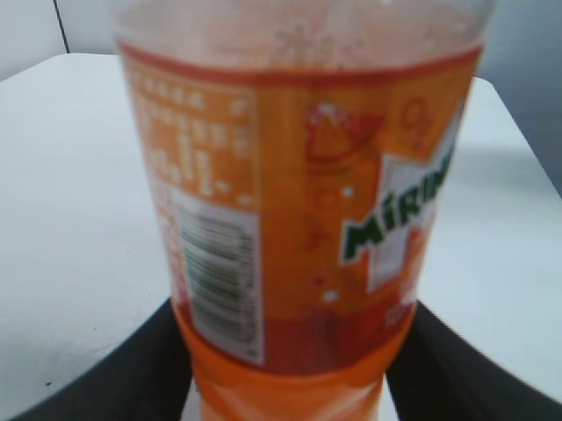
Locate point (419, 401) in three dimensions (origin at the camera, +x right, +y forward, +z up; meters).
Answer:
(0.030, 0.094, -0.044)

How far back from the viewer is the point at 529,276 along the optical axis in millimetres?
251

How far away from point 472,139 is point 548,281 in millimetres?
175

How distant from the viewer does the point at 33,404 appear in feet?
0.61

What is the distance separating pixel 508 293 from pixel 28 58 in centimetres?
64.7

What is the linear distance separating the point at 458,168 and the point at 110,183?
0.905 ft

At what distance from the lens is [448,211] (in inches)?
11.88

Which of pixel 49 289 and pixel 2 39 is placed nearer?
pixel 49 289

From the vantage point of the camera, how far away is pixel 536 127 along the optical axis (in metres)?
0.55

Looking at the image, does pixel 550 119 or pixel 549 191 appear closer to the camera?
pixel 549 191

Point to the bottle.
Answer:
(299,175)

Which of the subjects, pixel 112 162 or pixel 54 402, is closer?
pixel 54 402

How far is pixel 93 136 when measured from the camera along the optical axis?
0.41 m

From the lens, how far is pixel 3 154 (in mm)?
372

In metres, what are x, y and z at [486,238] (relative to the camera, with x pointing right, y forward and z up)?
(0.131, 0.279, -0.027)

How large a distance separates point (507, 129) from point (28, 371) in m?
0.41

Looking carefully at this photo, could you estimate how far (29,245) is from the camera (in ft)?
0.90

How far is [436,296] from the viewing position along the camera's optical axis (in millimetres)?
237
